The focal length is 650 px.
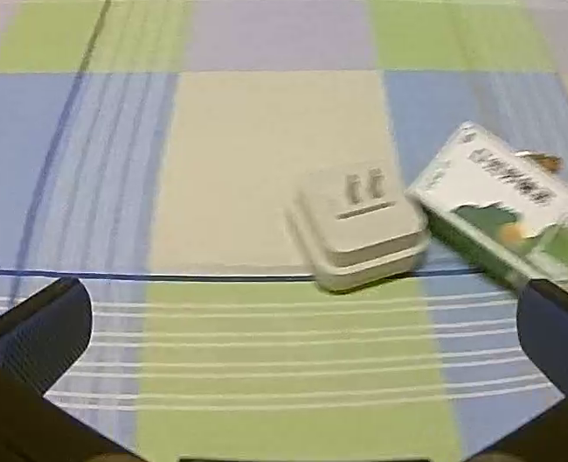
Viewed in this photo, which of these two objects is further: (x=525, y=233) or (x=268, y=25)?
(x=268, y=25)

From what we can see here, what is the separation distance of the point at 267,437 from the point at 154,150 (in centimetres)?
19.1

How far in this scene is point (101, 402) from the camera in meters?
0.289

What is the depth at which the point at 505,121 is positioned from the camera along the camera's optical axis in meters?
0.423

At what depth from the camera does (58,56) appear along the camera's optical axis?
444 mm

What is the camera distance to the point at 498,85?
1.464ft

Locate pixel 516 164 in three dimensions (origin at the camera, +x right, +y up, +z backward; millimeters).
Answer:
(125, 33, -334)

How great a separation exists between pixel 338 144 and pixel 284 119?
4.0 cm

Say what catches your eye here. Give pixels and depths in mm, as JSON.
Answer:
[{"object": "green-and-white small box", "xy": [518, 220], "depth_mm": 323}, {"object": "white plug adapter", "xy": [355, 230], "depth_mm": 325}]

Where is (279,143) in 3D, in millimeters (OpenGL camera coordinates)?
(-3, 54, -401)

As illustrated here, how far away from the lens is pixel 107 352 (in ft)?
1.007

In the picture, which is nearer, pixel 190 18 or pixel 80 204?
pixel 80 204

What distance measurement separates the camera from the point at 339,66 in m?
0.452

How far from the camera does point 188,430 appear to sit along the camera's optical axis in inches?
11.21

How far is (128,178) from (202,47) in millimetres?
135

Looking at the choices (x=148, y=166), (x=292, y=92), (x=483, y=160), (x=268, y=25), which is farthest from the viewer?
(x=268, y=25)

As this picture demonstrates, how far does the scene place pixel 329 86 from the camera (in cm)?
43.8

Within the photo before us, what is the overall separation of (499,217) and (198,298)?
159 mm
